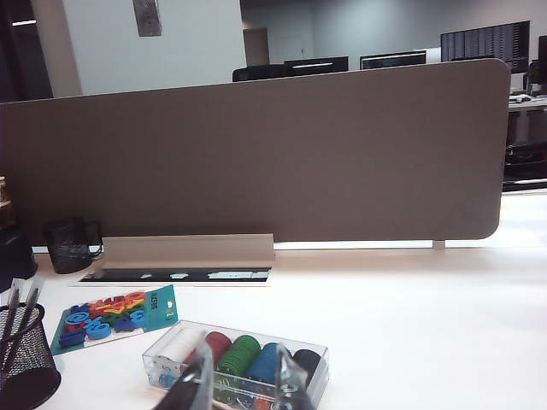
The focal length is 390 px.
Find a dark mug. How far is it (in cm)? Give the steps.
Position in the image: (69, 241)
Opposite edges: (69, 218), (80, 269)
Apparent span = √((80 − 69)² + (269 − 218)²) = 52 px
Real span ≈ 10.8 cm
Depth = focal length × real span / apparent span = 390 × 10.8 / 52 = 81.0 cm
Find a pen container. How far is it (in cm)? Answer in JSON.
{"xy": [29, 375], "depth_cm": 43.9}
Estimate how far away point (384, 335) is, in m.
0.52
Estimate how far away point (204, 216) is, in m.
0.81
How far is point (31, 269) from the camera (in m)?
0.79
